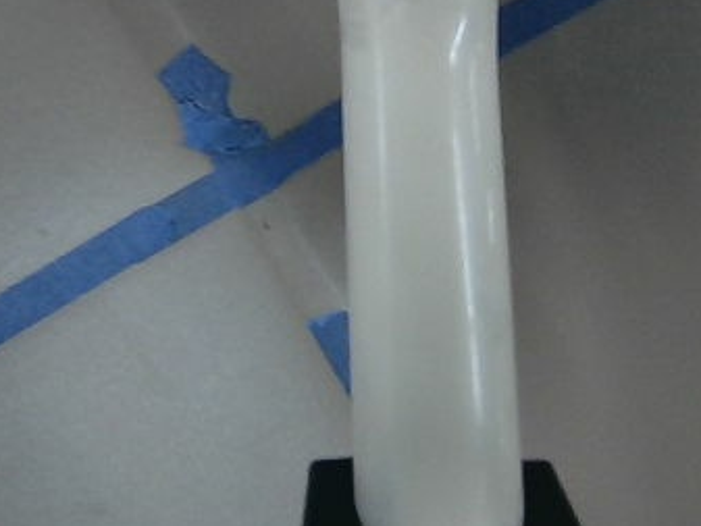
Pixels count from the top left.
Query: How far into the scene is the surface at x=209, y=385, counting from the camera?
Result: 9.2 inches
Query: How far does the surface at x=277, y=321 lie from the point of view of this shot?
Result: 9.1 inches
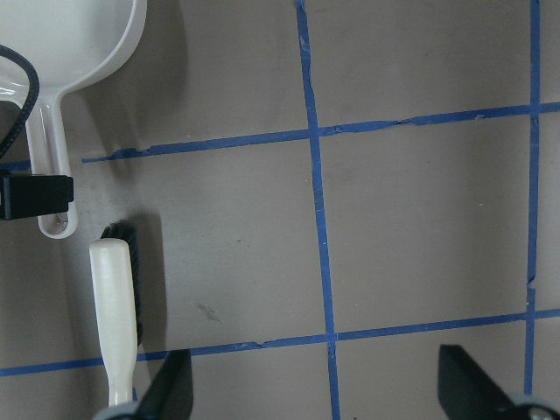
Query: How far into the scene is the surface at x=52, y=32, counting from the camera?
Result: 16.2 inches
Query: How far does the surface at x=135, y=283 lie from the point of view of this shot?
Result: 17.7 inches
